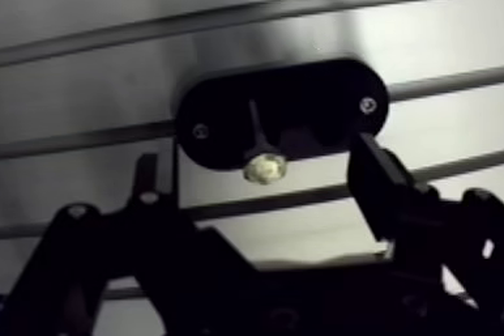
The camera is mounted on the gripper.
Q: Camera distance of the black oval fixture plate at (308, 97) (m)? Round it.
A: 0.23 m
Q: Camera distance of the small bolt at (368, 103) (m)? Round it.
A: 0.23 m
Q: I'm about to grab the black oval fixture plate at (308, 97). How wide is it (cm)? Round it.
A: 4 cm
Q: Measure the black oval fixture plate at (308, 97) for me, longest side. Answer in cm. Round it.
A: 10 cm
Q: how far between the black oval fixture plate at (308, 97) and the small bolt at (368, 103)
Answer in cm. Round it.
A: 3 cm
